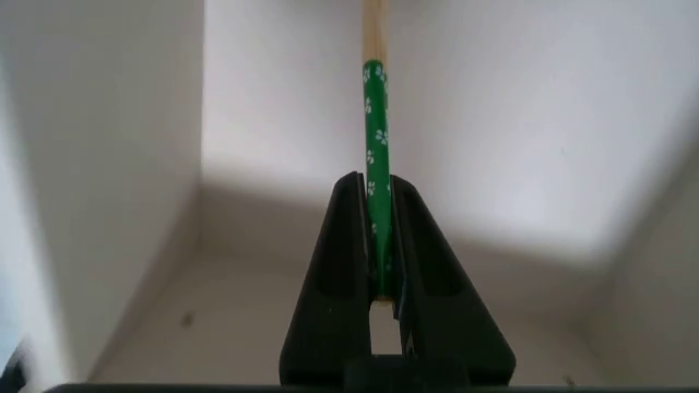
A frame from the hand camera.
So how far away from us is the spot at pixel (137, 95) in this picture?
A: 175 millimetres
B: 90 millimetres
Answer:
A
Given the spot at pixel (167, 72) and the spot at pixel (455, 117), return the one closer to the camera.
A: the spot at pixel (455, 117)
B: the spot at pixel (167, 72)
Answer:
B
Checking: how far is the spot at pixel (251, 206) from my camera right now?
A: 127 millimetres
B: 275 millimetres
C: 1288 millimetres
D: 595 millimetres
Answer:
B
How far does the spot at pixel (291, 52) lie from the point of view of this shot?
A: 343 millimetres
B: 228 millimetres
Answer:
B
